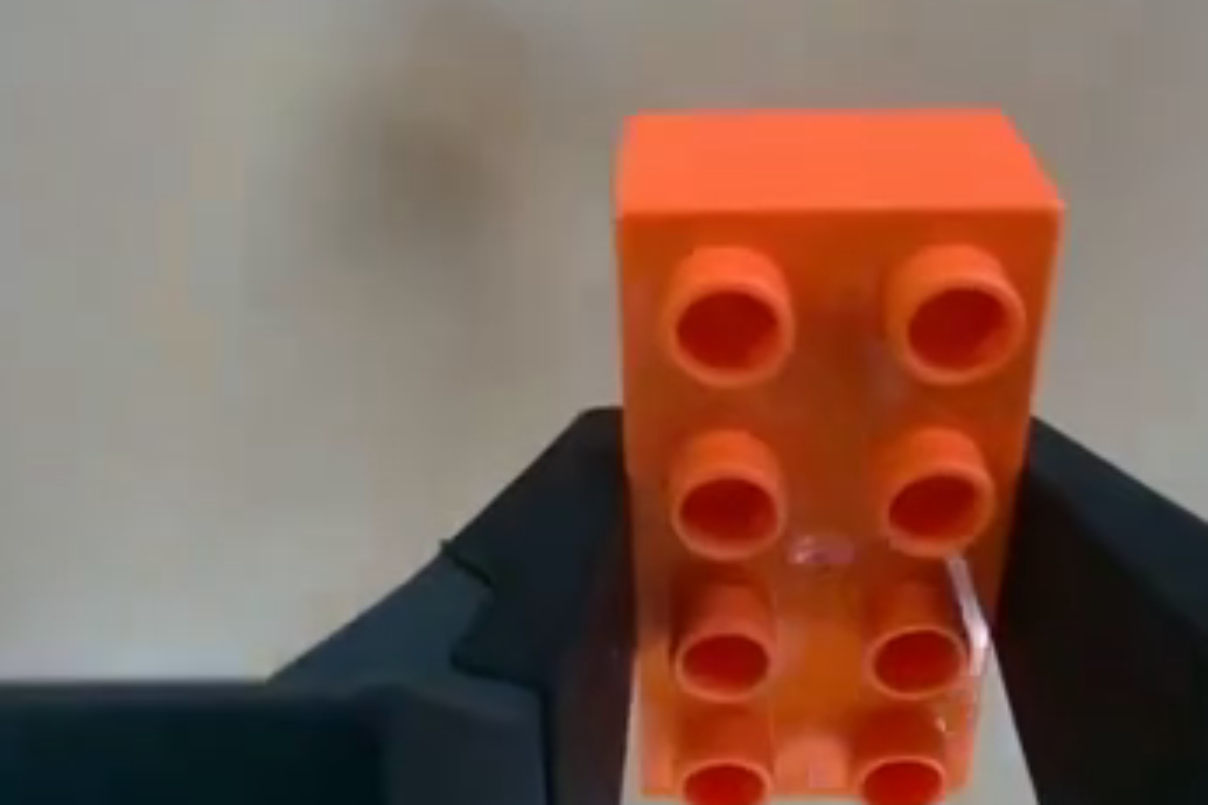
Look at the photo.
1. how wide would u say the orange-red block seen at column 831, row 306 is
3.0 cm
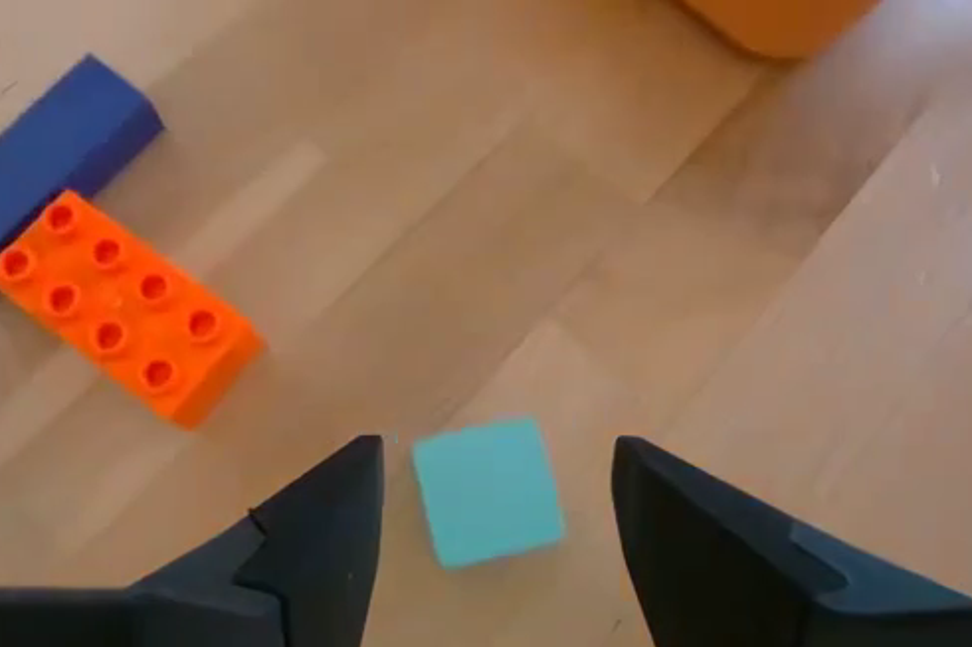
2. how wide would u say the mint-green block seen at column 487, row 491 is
3.2 cm
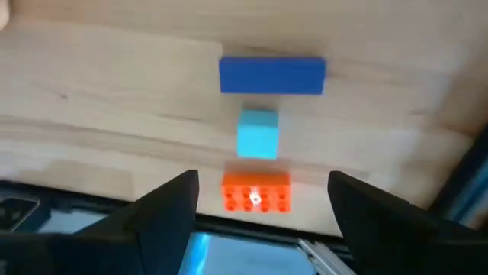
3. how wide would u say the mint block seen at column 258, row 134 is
3.1 cm
